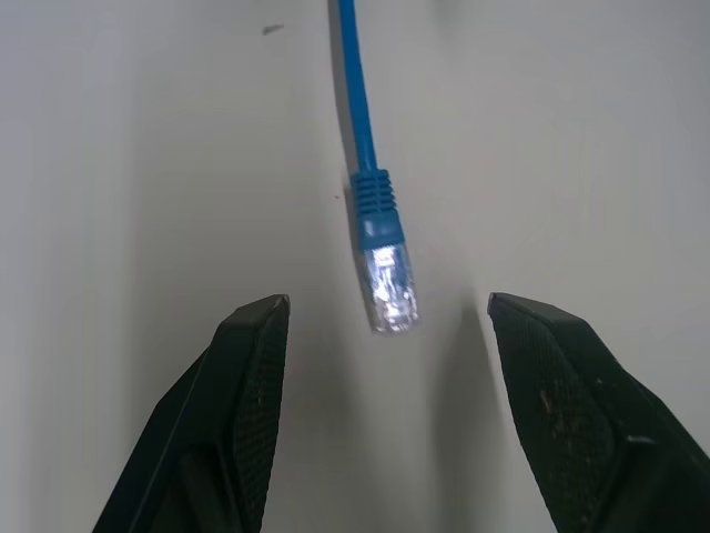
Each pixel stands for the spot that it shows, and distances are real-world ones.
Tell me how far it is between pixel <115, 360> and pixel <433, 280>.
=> 78mm
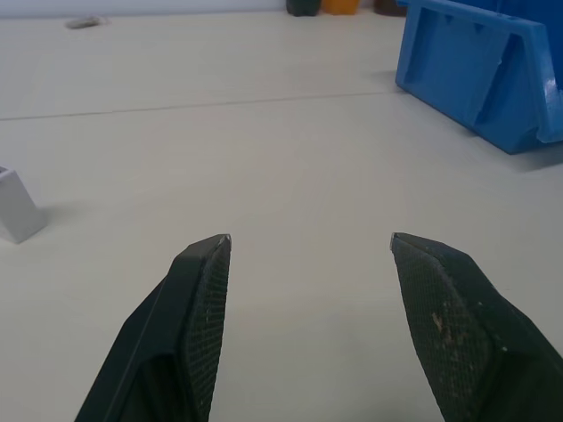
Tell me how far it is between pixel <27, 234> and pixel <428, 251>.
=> 221mm
